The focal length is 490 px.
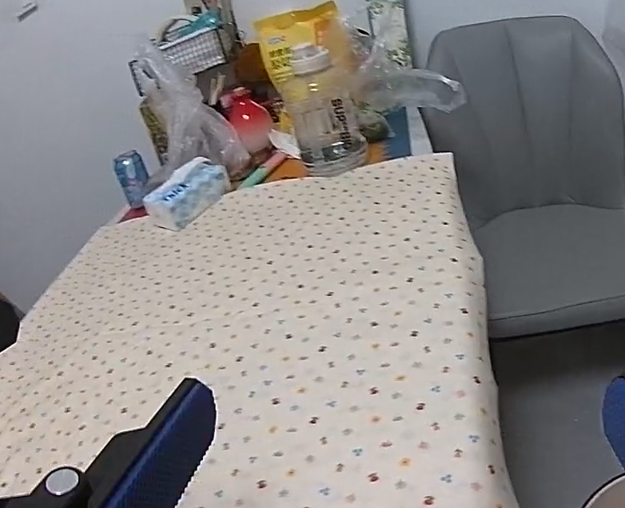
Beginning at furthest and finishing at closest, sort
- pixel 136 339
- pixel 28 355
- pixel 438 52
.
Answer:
pixel 438 52 > pixel 28 355 > pixel 136 339

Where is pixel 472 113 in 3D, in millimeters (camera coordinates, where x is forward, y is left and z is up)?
(1065, -366, 329)

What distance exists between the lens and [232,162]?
3.145 feet

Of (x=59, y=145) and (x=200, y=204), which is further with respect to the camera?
(x=59, y=145)

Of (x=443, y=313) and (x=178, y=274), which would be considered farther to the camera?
(x=178, y=274)

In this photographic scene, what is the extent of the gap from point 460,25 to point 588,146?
1.442 ft

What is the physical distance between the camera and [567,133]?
1.027m

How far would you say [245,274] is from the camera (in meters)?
0.640

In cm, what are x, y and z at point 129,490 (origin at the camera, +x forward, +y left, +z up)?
(7.8, 3.5, -4.2)

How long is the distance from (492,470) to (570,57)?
101.6 centimetres

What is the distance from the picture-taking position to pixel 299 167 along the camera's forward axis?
0.942 meters

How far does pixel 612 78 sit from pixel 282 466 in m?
1.035

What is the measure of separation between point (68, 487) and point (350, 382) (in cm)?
37.0

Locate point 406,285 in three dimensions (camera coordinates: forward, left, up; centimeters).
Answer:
(51.9, -10.0, -3.4)

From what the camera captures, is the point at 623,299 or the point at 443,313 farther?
the point at 623,299

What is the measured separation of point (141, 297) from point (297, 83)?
42.4 cm

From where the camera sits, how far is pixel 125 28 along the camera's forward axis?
121.2 cm

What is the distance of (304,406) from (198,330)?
194mm

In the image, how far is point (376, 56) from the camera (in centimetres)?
78.5

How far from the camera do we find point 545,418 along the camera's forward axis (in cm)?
109.7

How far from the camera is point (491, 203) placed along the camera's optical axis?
113.2 centimetres

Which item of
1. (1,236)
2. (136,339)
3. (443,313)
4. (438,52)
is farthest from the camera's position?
(1,236)

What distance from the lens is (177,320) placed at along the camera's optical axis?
1.951ft
